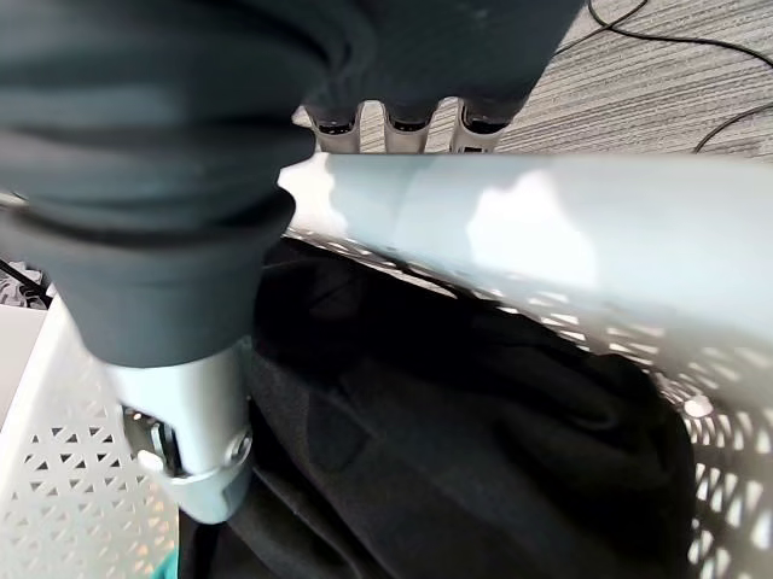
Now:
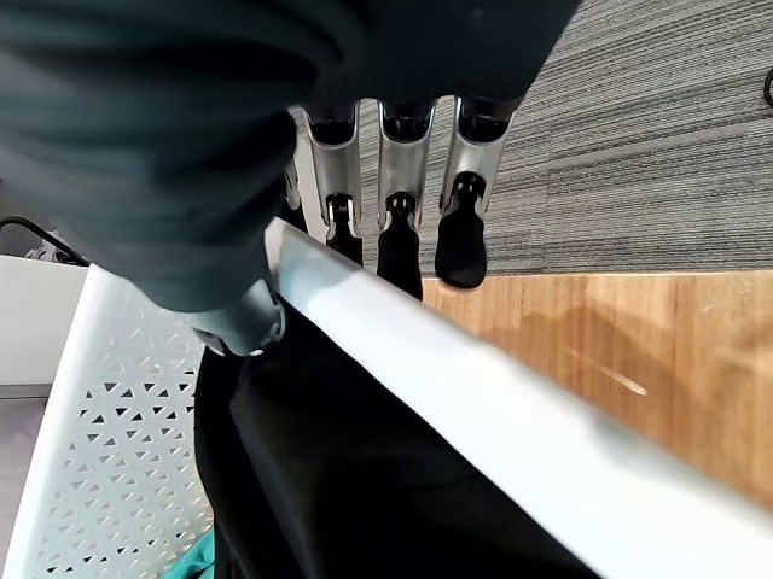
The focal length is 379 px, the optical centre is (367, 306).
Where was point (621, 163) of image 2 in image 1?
hidden
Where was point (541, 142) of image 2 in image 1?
hidden
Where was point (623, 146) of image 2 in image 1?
hidden
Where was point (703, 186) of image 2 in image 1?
hidden
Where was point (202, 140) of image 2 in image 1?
on the gripper
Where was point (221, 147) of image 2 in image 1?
on the gripper
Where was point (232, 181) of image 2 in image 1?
on the gripper
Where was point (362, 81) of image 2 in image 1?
on the gripper
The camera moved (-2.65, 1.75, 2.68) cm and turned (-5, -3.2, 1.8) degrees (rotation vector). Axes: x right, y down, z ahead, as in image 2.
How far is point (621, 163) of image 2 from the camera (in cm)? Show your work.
In image 1: hidden, so can't triangulate
Depth by eye ≈ 50.4 cm
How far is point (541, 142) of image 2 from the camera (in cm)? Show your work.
In image 1: hidden, so can't triangulate
Depth by eye ≈ 57.2 cm
